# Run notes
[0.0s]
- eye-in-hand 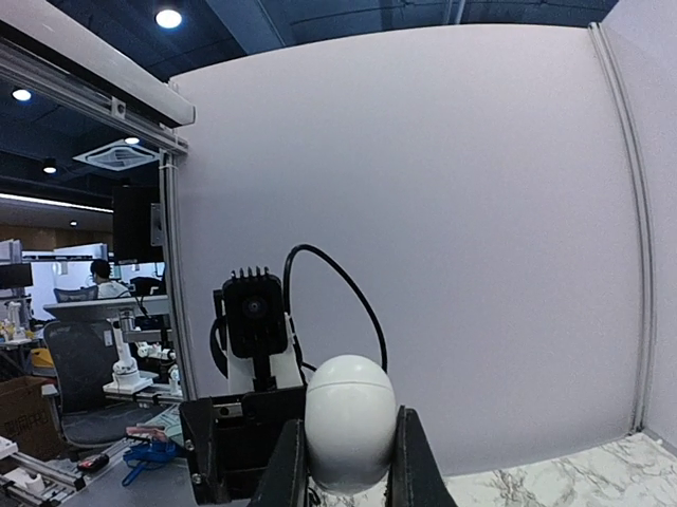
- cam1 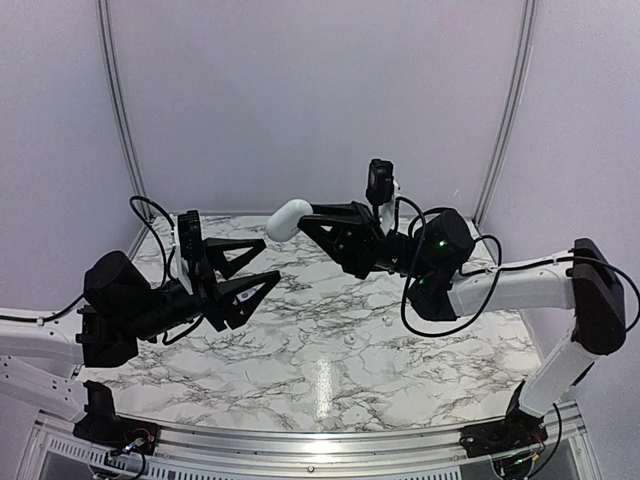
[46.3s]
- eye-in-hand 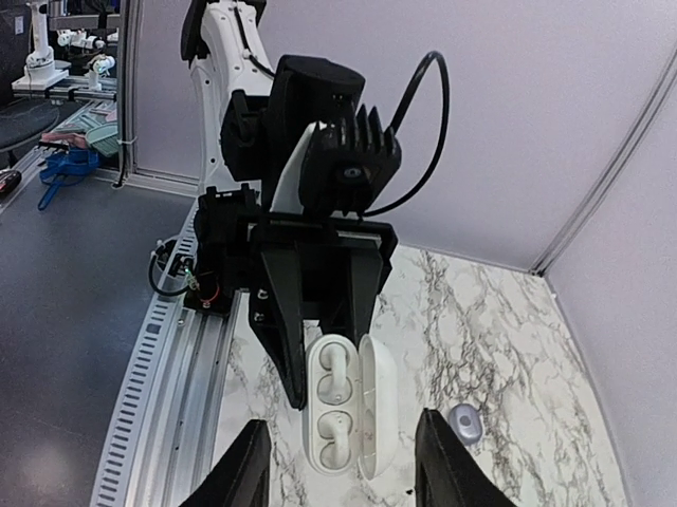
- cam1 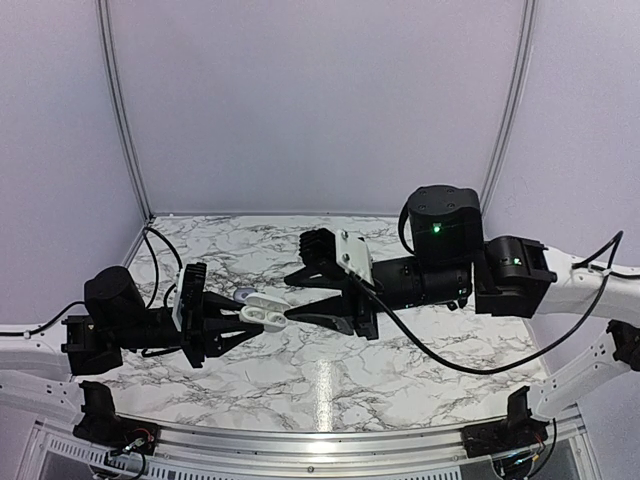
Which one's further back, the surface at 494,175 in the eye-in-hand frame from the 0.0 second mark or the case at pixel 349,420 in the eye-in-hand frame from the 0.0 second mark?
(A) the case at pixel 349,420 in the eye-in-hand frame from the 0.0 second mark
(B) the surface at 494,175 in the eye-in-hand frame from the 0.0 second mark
(B) the surface at 494,175 in the eye-in-hand frame from the 0.0 second mark
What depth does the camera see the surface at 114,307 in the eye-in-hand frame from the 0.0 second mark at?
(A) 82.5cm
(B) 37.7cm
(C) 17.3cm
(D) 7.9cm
(A) 82.5cm
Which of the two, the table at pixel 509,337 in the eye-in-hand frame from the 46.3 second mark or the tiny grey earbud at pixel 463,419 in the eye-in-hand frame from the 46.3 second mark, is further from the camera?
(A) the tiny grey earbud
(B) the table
(B) the table
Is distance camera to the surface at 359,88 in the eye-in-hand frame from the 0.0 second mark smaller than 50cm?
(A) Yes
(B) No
(B) No
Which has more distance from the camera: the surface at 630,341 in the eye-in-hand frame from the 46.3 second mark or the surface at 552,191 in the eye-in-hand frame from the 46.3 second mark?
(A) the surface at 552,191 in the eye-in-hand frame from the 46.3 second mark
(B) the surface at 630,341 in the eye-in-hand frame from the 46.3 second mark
(A) the surface at 552,191 in the eye-in-hand frame from the 46.3 second mark
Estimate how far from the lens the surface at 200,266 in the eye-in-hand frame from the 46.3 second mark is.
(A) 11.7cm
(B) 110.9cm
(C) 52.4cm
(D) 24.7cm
(C) 52.4cm
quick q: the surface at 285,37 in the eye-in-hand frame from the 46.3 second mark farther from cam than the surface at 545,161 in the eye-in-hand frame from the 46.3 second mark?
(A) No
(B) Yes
(A) No
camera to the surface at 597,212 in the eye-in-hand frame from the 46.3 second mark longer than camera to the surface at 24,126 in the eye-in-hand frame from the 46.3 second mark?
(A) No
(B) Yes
(A) No
